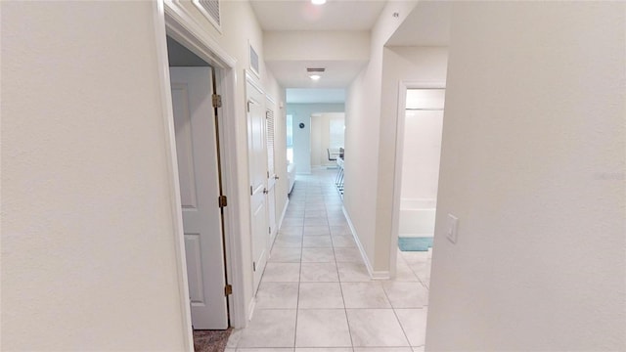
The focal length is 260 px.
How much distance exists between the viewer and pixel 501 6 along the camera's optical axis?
0.91 m

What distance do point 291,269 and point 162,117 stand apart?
249 centimetres

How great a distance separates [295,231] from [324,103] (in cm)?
621

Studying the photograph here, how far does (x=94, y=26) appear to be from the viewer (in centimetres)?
66

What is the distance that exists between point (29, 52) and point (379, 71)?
256cm

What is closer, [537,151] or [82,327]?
[82,327]

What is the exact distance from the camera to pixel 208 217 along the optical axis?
1901mm

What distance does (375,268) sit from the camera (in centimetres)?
284

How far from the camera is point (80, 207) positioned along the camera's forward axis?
626 millimetres

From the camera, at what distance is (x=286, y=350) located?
6.27 feet

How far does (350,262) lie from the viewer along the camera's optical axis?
321 centimetres

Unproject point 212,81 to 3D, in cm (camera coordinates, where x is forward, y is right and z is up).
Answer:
(176, -68, 64)

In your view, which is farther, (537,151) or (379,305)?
(379,305)

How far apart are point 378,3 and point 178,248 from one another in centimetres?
251

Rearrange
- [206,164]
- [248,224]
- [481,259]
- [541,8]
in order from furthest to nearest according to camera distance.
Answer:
[248,224]
[206,164]
[481,259]
[541,8]

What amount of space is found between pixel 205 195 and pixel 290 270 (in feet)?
5.22

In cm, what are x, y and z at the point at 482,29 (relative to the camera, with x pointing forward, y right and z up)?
(102, 66, 57)

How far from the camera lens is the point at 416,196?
456cm

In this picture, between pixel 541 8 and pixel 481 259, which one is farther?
pixel 481 259

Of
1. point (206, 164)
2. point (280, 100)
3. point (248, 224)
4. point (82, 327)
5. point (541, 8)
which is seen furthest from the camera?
point (280, 100)

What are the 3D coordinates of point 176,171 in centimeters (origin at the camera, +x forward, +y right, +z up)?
(105, -55, 2)

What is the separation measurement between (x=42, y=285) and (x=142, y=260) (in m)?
0.33

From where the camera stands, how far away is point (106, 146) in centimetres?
70
